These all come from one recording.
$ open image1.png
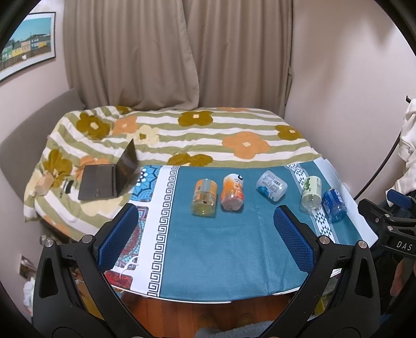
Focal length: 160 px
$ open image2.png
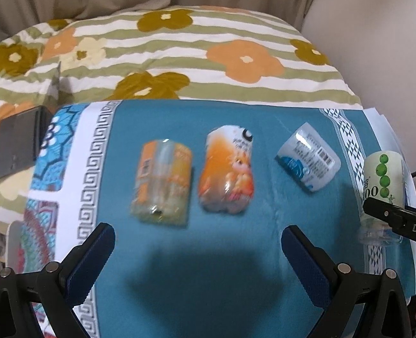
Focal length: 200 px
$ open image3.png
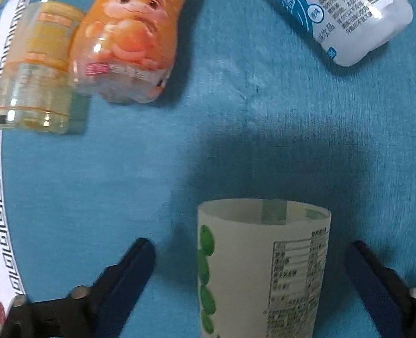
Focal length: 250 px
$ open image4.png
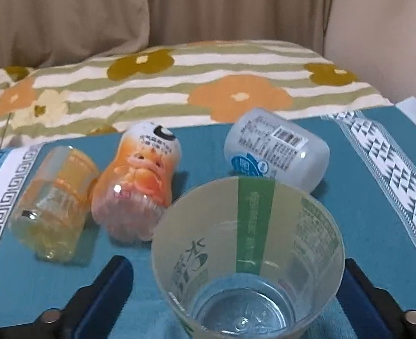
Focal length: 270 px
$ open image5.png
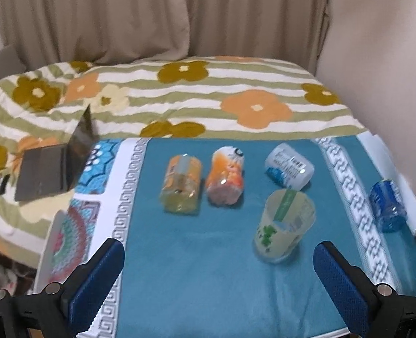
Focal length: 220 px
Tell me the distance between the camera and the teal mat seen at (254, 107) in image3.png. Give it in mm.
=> 143mm
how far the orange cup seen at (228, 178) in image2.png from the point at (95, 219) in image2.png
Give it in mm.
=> 170mm
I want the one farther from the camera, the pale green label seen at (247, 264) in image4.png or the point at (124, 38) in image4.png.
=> The point at (124, 38) in image4.png
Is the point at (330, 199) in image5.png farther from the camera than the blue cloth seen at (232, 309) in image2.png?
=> Yes
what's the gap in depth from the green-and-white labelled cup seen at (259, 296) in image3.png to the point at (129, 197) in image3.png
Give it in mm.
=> 74mm
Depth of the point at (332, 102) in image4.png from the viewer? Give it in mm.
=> 725mm
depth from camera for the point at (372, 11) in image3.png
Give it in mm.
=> 78mm
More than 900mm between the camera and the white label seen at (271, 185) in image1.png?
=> No
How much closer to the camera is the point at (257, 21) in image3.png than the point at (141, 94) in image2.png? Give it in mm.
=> 388mm
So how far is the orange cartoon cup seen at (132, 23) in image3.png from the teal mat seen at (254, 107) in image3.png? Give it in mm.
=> 85mm
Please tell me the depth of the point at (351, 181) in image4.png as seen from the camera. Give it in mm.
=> 250mm
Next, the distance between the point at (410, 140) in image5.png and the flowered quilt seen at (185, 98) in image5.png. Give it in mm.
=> 1016mm
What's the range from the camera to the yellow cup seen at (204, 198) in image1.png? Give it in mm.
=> 370mm
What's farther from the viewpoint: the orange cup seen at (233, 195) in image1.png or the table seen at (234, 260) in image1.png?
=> The orange cup
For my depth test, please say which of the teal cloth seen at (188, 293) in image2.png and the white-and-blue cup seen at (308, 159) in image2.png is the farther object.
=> The white-and-blue cup
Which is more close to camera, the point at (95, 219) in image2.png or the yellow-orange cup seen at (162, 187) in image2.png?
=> The yellow-orange cup seen at (162, 187) in image2.png
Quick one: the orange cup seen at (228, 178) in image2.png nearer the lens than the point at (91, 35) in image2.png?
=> Yes
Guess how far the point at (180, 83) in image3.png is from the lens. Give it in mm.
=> 149mm
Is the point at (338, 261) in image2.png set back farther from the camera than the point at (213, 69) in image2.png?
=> No
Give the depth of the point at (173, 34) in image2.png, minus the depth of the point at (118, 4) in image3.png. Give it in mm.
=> 587mm
